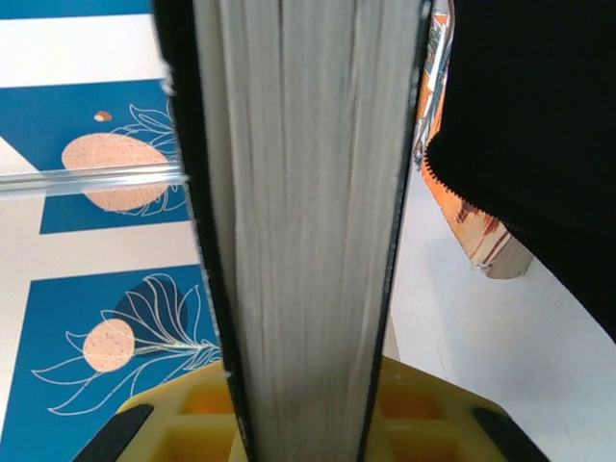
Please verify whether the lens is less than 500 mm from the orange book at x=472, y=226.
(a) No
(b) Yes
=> b
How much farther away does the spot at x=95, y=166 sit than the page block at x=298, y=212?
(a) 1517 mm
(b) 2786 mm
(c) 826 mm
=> c
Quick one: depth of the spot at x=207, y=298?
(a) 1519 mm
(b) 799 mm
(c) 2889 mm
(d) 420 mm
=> b
